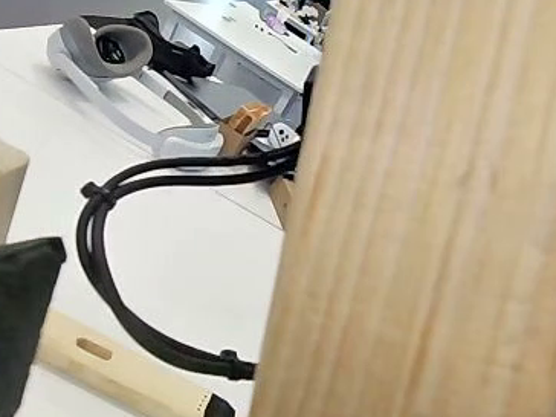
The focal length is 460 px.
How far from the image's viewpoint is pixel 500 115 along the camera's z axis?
6.8 centimetres

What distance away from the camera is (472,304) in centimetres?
6.7

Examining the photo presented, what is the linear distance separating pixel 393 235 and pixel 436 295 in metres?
0.01

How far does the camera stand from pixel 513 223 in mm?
67

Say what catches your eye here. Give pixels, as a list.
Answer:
- spare leg (122, 381)

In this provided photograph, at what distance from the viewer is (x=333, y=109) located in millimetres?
73

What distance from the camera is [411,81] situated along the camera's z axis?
0.07m

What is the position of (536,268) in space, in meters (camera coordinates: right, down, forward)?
(0.035, 0.008, 0.066)

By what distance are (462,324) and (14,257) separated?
7.2 centimetres

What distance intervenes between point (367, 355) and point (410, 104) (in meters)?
0.04

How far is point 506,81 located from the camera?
6.9 cm

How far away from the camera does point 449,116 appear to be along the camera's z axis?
70mm

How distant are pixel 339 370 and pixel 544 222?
0.04 meters

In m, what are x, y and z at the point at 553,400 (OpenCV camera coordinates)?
(0.037, 0.026, 0.064)

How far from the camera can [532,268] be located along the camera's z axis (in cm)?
6.6
